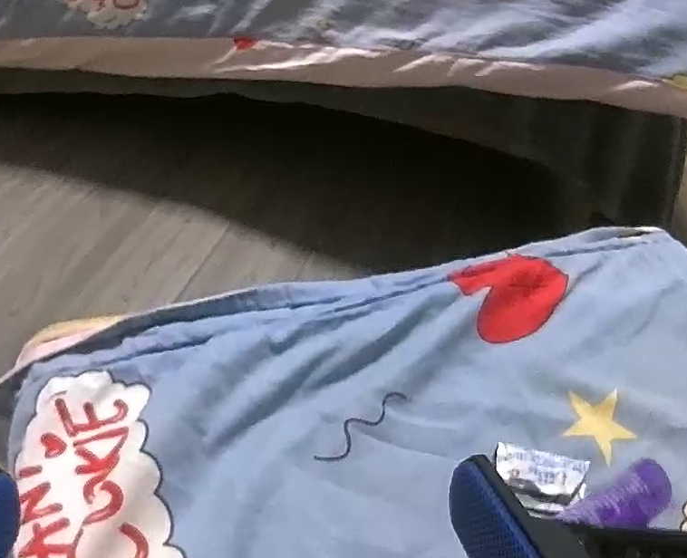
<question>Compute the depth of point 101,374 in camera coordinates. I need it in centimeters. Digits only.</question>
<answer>27.2</answer>
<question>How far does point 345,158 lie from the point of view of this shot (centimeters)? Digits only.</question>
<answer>89.0</answer>
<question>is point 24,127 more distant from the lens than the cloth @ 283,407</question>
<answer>yes</answer>
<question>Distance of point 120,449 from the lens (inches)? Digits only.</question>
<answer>9.1</answer>
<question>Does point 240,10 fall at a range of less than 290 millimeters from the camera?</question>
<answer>no</answer>
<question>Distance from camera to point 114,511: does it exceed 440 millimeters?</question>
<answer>no</answer>
